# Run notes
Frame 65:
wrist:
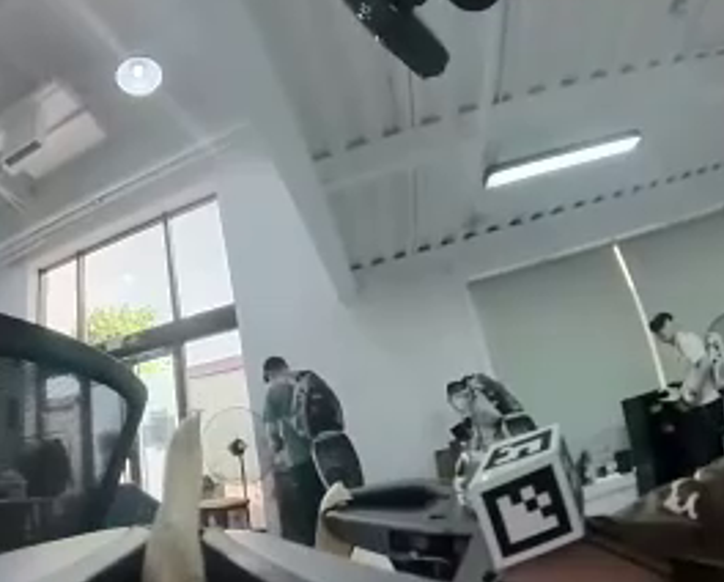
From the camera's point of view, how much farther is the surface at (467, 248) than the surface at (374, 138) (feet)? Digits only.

6.2

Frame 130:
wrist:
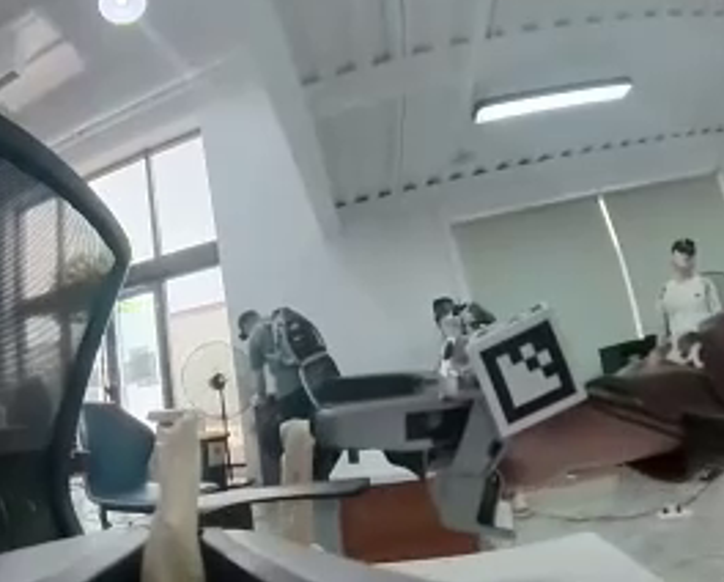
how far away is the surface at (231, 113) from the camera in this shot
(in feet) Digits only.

15.5

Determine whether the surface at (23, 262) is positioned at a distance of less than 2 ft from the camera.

yes

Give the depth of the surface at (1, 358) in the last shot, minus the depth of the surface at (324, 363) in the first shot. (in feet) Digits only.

-13.0

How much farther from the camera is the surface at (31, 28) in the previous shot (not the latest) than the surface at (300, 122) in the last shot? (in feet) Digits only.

2.6

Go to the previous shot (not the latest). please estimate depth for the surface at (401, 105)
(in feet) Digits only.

8.2

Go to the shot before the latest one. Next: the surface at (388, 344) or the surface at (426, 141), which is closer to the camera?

surface at (426, 141)

